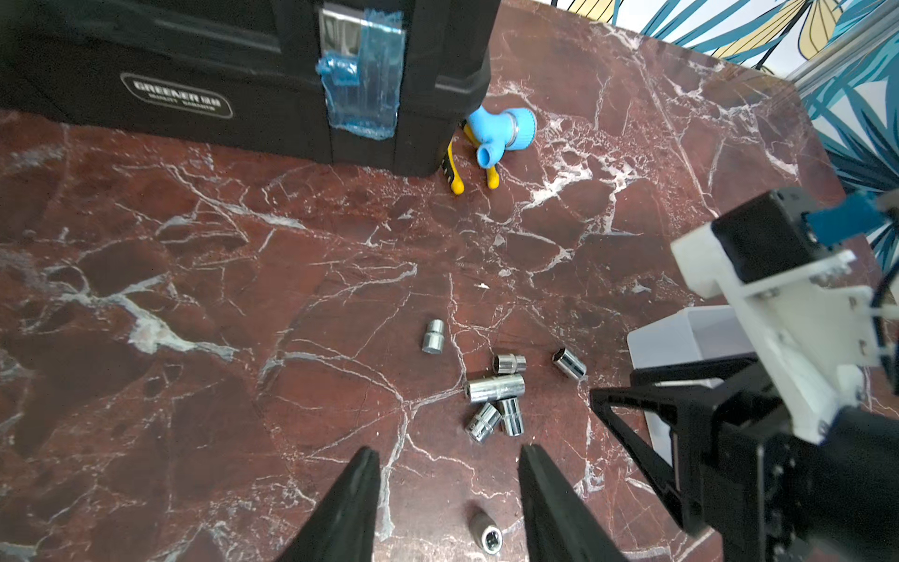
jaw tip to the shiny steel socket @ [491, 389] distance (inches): 6.3
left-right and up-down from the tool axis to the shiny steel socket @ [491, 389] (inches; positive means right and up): (1.4, -3.8)
